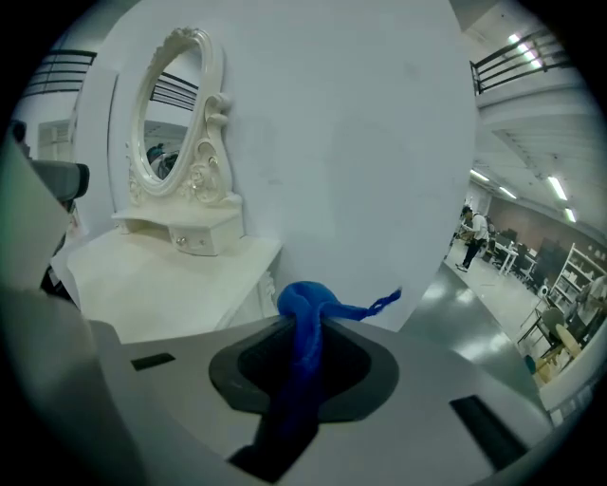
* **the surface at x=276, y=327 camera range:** 0.08 metres
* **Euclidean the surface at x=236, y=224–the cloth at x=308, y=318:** 0.38 metres
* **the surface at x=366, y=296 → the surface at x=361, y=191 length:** 0.36 metres
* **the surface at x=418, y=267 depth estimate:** 0.39 metres
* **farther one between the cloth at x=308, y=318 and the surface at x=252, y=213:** The surface at x=252, y=213
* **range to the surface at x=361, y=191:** 0.34 metres
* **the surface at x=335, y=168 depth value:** 0.33 metres
